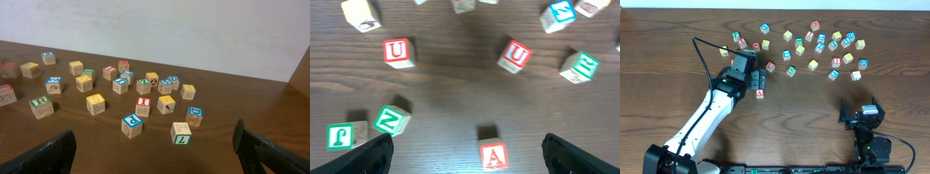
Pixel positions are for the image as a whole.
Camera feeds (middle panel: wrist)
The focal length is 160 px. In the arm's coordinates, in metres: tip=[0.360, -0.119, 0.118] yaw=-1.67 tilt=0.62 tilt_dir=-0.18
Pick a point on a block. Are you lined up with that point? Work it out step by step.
Block: pixel (493, 155)
Where the gripper would land if lowered straight down: (460, 126)
Gap right in the image ≈ 0.039 m
Gap up in the image ≈ -0.030 m
Image right, in the arm's axes = (cos(yaw), sin(yaw)) = (cos(-1.67), sin(-1.67)) = (-0.099, -0.995)
Image up, in the arm's axes = (-sin(yaw), cos(yaw)) = (0.995, -0.099)
Move = gap right · image right + gap up · image up = 0.039 · (-0.099, -0.995) + (-0.030) · (0.995, -0.099) = (-0.034, -0.036) m
Target = tip + move = (0.360, -0.119) + (-0.034, -0.036) = (0.326, -0.155) m
Length of the move = √((-0.034)² + (-0.036)²) = 0.050 m
Lined up (within 0.02 m)? 0.050 ≥ 0.02, so no
